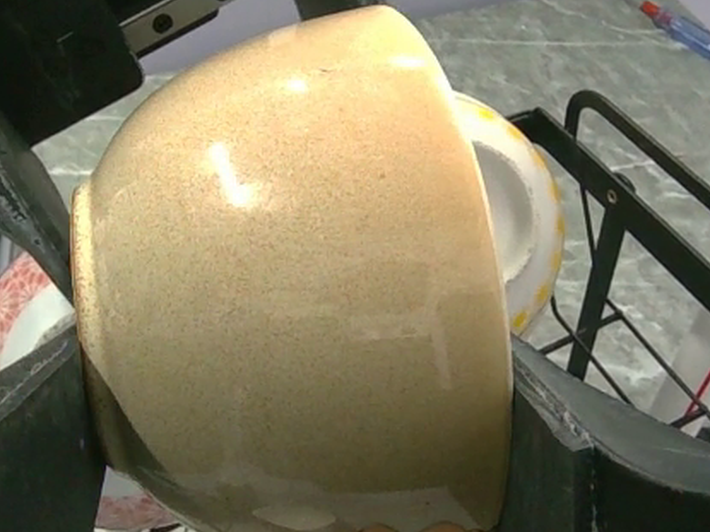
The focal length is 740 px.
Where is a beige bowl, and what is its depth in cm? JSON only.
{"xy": [291, 300], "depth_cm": 10.7}
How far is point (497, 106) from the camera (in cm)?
70.7
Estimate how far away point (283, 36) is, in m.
0.13
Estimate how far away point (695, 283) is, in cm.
26.4
